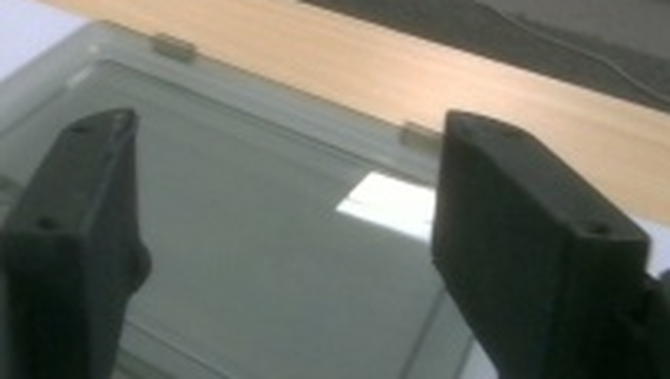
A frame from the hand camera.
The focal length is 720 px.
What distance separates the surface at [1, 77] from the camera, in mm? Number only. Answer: 313
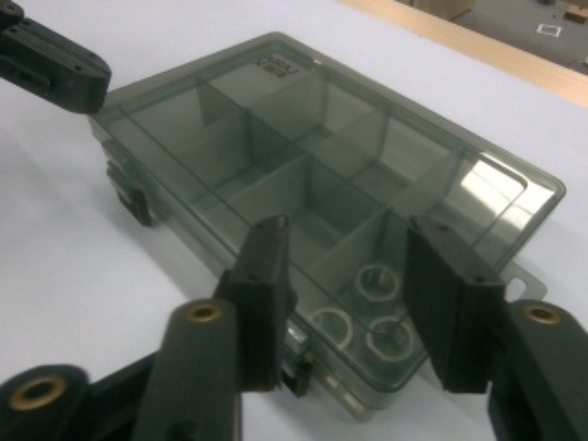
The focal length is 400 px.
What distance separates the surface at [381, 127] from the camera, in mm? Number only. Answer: 226
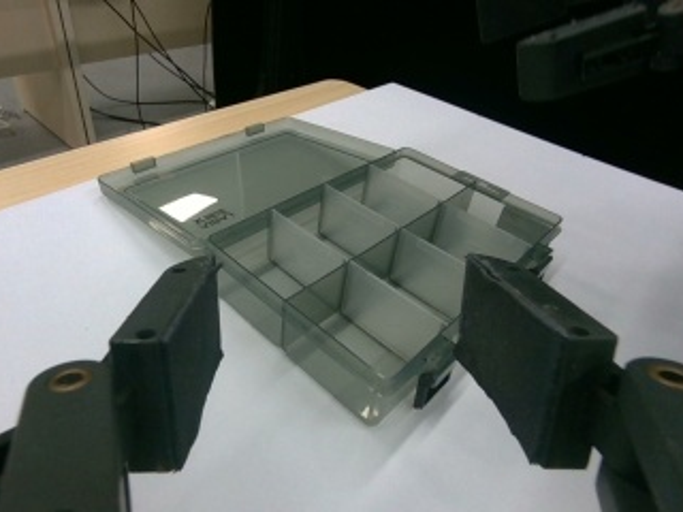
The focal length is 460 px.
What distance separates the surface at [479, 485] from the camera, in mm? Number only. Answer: 211
